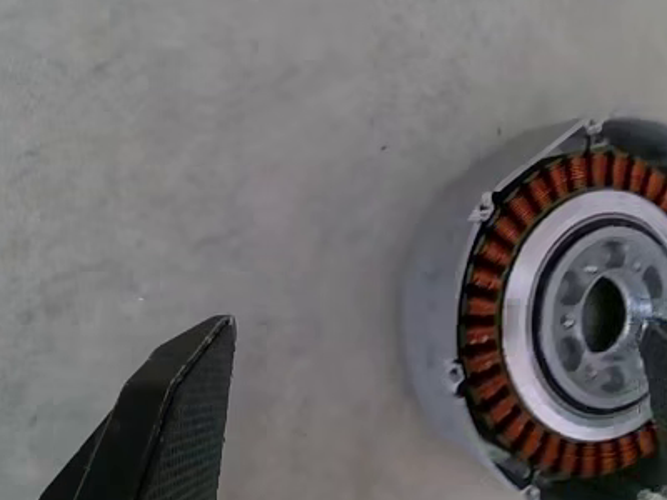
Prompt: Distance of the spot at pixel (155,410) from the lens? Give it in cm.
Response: Approximately 7.6 centimetres

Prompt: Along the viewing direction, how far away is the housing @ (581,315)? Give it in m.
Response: Approximately 0.155 metres

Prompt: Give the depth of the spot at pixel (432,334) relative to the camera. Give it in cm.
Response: Approximately 14.2 centimetres

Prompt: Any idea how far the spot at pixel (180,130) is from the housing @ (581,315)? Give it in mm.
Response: Approximately 101 millimetres

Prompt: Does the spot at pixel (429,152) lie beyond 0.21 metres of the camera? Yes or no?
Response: No

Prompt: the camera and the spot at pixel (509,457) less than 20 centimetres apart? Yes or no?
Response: Yes

